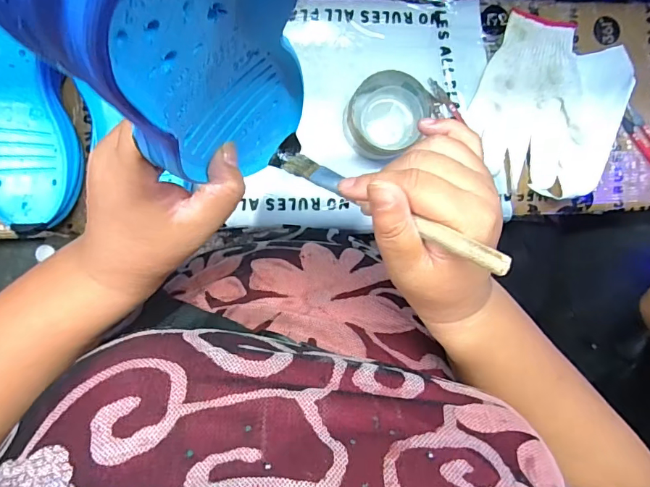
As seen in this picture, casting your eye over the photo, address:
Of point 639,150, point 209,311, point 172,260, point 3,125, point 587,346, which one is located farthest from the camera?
point 587,346

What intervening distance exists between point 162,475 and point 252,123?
7.36 inches

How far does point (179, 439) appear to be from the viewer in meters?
0.188

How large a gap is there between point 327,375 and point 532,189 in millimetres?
395

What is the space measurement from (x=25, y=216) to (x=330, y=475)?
394 mm

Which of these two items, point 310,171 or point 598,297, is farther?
point 598,297

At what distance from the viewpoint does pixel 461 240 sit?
222 millimetres

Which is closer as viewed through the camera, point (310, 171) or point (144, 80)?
point (144, 80)

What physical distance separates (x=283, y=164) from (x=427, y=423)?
0.179 metres

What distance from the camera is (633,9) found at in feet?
1.713

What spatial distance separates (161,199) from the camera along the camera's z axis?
237 millimetres

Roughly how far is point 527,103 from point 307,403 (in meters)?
0.441

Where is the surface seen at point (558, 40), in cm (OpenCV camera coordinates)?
(26.6, -23.2, 49.4)

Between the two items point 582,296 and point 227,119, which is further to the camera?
point 582,296

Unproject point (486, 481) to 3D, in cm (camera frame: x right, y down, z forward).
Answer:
(7.2, 10.7, 20.2)

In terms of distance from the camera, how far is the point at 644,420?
62.0 cm

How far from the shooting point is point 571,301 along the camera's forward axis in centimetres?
65.7

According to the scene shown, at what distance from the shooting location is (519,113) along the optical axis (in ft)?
1.632

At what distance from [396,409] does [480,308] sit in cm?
8.8

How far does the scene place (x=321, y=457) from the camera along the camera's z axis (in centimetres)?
19.0

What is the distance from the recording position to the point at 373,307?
33.5 centimetres

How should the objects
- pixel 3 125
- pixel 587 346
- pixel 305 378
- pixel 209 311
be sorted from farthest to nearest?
pixel 587 346 → pixel 3 125 → pixel 209 311 → pixel 305 378

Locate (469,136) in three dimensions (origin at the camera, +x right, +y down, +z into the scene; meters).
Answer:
(0.090, -0.067, 0.275)
